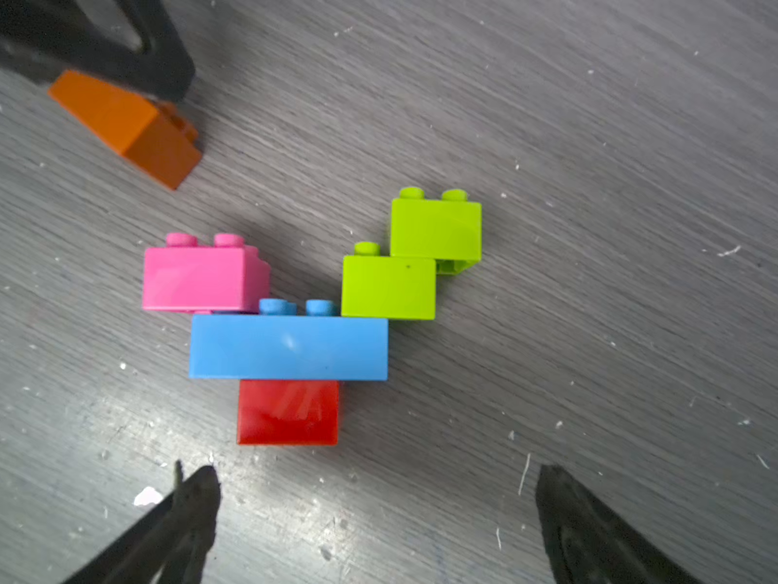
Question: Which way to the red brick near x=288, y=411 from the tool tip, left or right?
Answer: left

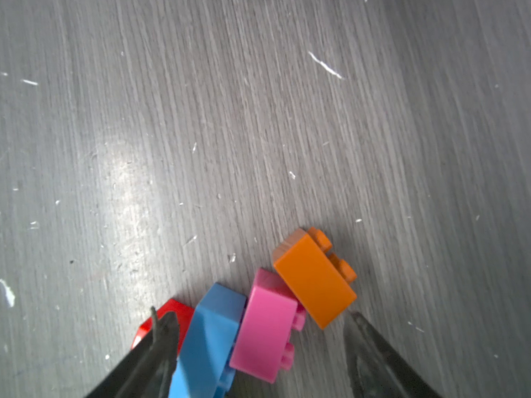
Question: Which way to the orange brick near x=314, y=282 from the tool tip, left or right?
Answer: right

